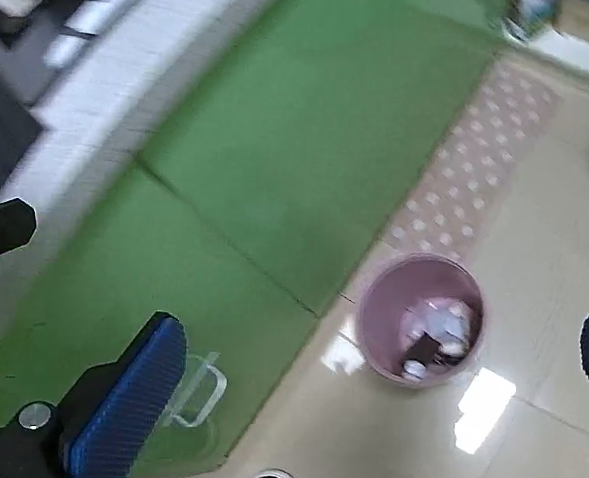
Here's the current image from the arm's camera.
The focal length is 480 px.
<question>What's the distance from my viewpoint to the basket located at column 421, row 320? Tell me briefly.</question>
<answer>Close to 869 millimeters.</answer>
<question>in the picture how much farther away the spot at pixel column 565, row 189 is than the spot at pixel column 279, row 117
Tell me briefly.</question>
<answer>Close to 464 millimeters.</answer>
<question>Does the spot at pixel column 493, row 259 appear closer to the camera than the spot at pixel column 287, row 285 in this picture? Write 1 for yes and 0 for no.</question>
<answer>0</answer>
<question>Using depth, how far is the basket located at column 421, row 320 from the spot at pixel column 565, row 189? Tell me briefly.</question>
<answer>Approximately 485 millimeters.</answer>
